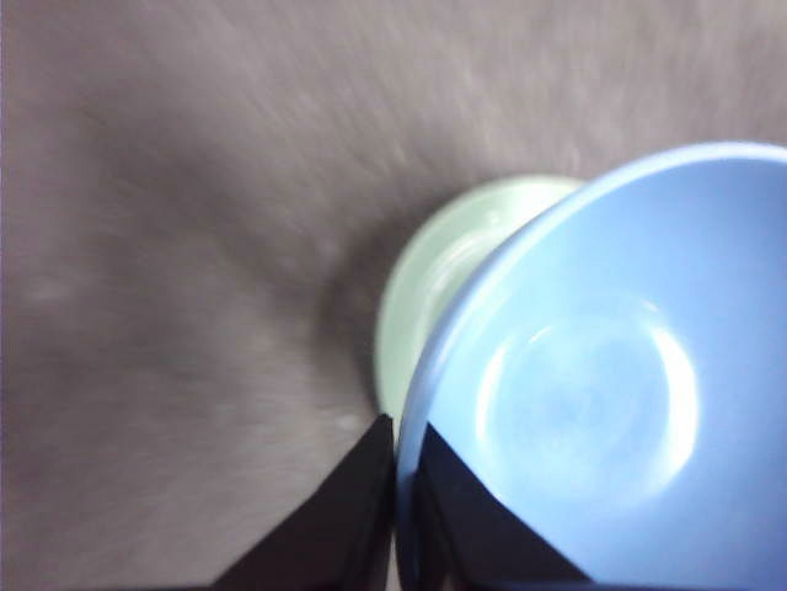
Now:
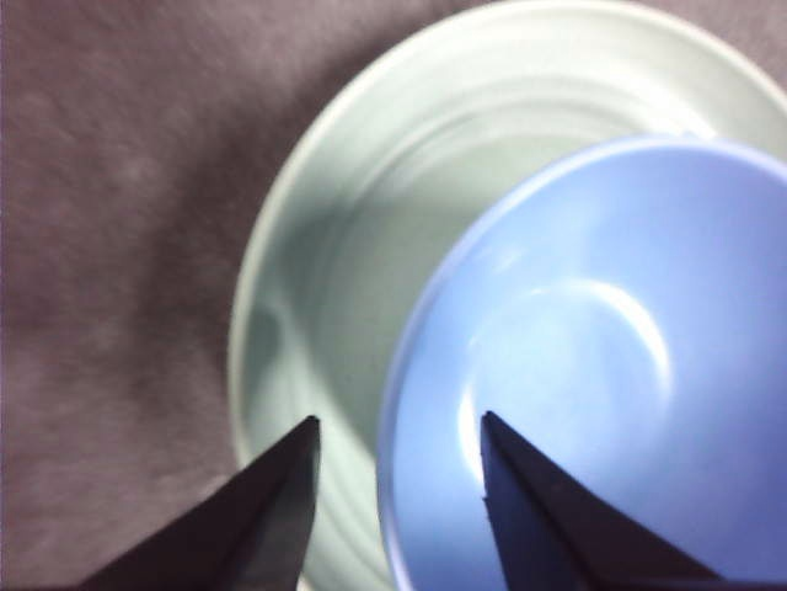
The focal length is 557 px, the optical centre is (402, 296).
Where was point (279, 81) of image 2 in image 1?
[401, 206]
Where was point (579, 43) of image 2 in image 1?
[559, 199]
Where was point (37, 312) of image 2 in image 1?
[269, 309]
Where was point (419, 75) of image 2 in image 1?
[477, 207]
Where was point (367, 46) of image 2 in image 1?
[446, 192]
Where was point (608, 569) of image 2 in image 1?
on the gripper
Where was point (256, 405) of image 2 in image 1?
[386, 364]
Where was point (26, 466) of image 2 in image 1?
[251, 392]
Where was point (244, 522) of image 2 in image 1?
on the gripper
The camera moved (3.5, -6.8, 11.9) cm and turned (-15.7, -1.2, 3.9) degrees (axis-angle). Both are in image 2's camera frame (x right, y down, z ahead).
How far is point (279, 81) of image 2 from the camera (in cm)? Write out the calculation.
In image 1: (401, 206)
Lens distortion: small
Corrected for the turn = (401, 206) rotated by (15.7, 1.2, -3.9) degrees = (401, 38)
Disparity in x = 401 - 279 = 122 px
Pixels from centre = 401 - 402 = -1 px
Depth = (focal length * move right - pixels from centre * move ahead) / disparity = (557 * 3.5 - (-1) * 11.9) / 122 = (1949.5 - (-11.9)) / 122 = 1961.4 / 122 = 16.1 cm
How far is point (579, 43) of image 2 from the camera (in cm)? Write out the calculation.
In image 1: (559, 199)
Lens distortion: small
Corrected for the turn = (559, 199) rotated by (15.7, 1.2, -3.9) degrees = (574, 16)
Disparity in y = 16 - 43 = -27 px
Pixels from centre = 16 - 296 = -280 px
Depth = (focal length * move down - pixels from centre * move ahead) / disparity = (557 * (-6.8) - (-280) * 11.9) / (-27) = (-3787.6 - (-3332)) / (-27) = -455.6 / (-27) = 16.9 cm
